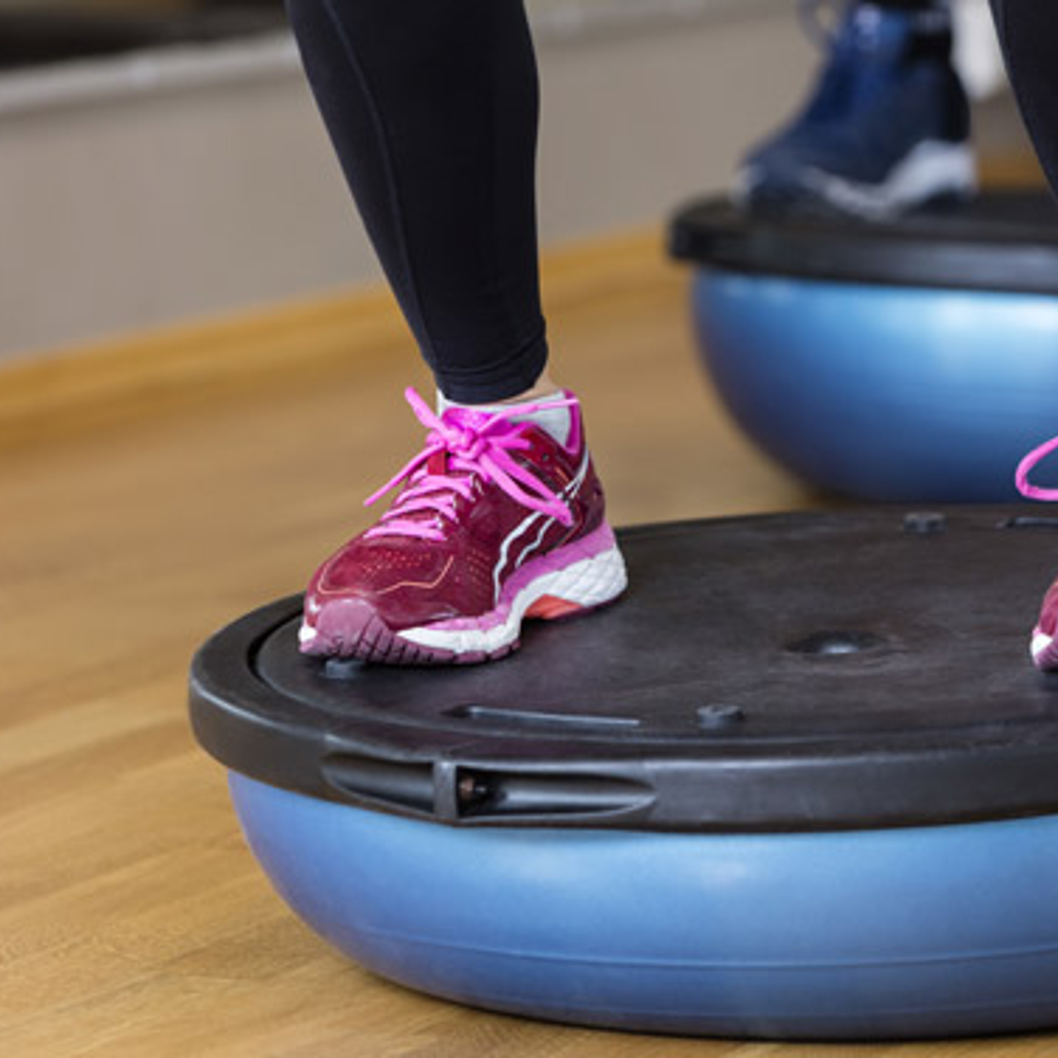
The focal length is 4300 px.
The depth of the blue bosu ball near (845, 792) is two hundred centimetres.
